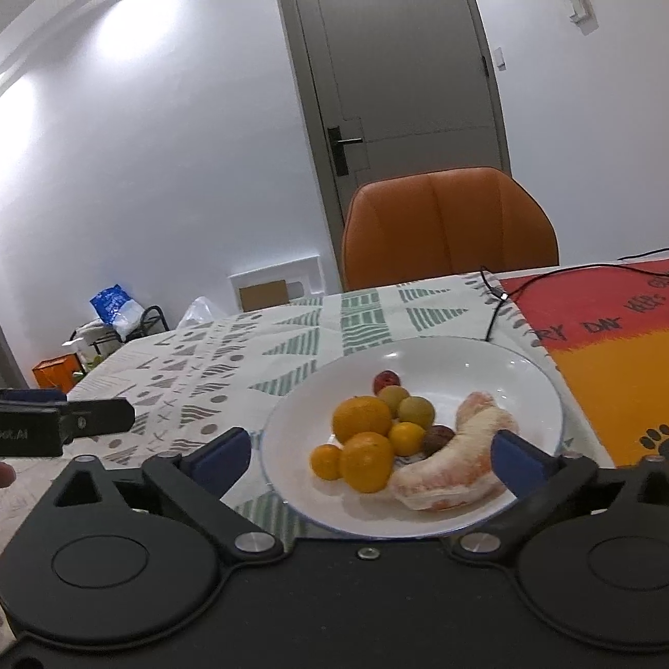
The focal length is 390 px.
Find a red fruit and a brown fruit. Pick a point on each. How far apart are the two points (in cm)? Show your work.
Red fruit: at (386, 381), depth ≈ 31.5 cm
Brown fruit: at (437, 439), depth ≈ 23.8 cm
Difference across the image ≈ 4.2 cm
Depth difference = 31.5 − 23.8 = 7.7 cm
Total distance = √(difference across the image² + depth difference²) = √(4.2² + 7.7²) = 8.8 cm
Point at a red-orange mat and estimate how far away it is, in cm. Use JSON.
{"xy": [640, 370], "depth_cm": 29.0}
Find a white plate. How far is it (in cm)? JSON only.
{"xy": [460, 360], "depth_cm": 31.4}
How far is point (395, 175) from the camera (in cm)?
159.7
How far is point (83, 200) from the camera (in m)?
1.579
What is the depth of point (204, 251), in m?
1.739
